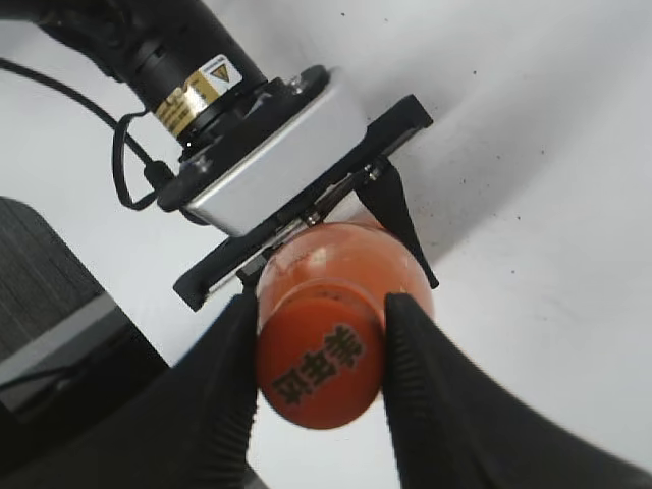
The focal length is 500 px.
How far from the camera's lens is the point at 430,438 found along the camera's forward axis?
0.08 metres

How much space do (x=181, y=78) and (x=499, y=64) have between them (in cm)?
20.9

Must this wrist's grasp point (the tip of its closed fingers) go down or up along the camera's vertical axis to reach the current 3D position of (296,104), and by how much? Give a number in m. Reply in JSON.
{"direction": "up", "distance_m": 0.067}

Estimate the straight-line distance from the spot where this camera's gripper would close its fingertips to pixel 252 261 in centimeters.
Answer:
15.5

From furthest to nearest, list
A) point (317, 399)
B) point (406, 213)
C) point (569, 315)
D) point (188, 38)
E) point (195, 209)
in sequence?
1. point (569, 315)
2. point (406, 213)
3. point (188, 38)
4. point (195, 209)
5. point (317, 399)

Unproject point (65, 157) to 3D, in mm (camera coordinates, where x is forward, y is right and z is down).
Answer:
(391, -203, -53)

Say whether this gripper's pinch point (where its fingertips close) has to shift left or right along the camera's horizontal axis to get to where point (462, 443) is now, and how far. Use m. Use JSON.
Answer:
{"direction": "right", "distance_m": 0.018}

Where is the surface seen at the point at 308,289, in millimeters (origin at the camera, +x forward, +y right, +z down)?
(110, -4, 14)

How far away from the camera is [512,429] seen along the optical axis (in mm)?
68

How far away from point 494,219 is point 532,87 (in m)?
0.09

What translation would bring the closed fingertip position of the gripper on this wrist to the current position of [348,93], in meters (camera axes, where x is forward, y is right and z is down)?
(0.053, 0.008, -0.072)

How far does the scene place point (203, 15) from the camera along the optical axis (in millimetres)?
239

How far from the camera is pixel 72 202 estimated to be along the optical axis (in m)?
0.39

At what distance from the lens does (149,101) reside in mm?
242

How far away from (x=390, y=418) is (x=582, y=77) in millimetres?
291

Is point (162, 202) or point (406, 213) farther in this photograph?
point (406, 213)

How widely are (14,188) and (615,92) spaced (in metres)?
0.44

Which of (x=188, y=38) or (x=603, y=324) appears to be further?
(x=603, y=324)

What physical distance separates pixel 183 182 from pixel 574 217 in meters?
0.26

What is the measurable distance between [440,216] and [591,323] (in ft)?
0.38

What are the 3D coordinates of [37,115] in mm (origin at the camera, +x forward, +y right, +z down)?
(395, -228, -87)

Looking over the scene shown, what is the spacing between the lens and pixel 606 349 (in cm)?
32.4

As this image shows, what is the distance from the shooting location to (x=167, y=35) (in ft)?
0.74

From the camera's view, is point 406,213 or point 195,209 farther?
point 406,213

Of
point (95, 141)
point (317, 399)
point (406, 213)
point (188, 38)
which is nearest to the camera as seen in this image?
point (317, 399)

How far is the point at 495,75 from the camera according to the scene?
0.33 meters

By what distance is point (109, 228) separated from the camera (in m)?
0.39
